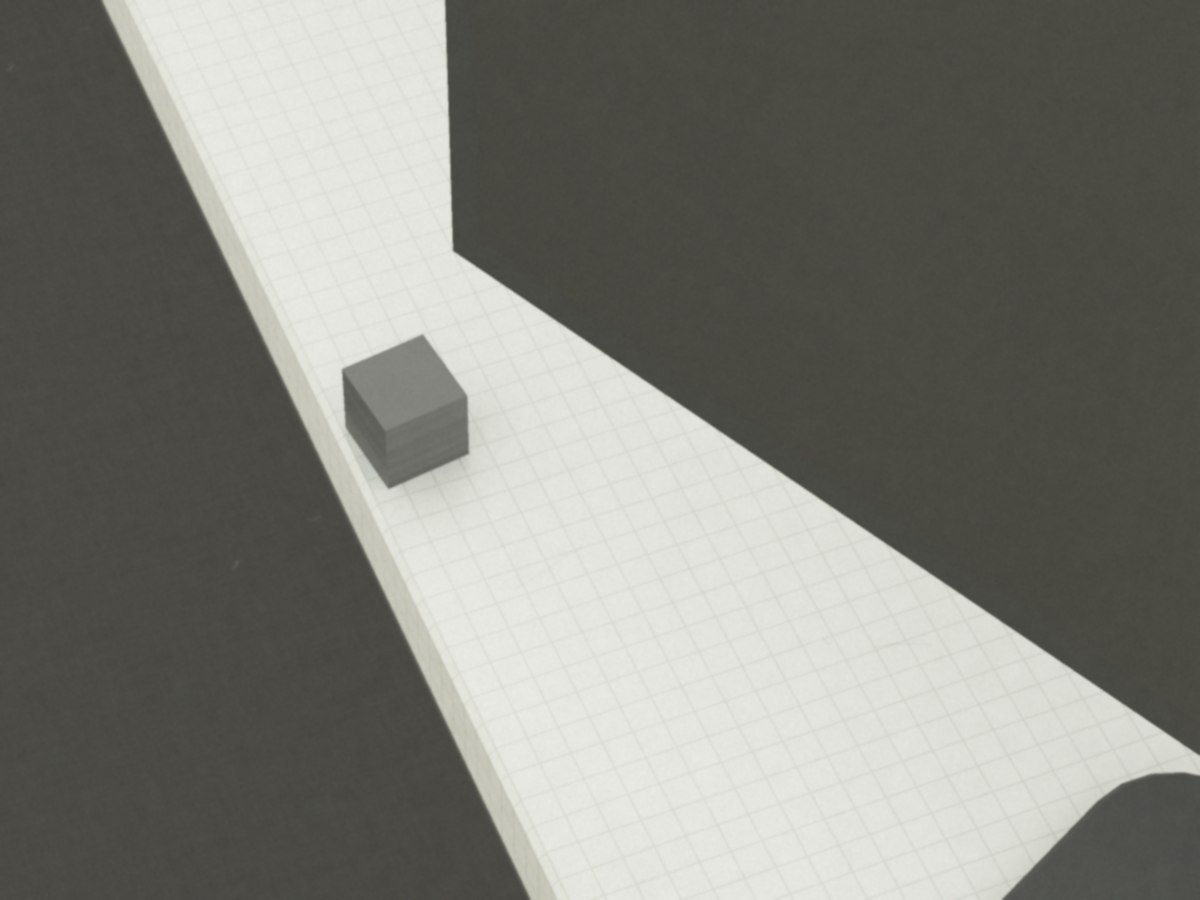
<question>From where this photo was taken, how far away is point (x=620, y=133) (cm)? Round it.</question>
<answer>82</answer>
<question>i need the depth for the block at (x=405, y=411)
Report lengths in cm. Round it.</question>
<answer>103</answer>
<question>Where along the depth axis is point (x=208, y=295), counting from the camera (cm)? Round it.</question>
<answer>202</answer>
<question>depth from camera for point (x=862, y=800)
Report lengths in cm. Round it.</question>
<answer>99</answer>
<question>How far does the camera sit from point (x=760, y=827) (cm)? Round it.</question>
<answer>98</answer>
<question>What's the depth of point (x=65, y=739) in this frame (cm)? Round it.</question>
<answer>185</answer>
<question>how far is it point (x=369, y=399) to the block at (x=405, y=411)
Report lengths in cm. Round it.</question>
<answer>1</answer>
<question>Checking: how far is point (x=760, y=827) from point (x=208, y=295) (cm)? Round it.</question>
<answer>108</answer>
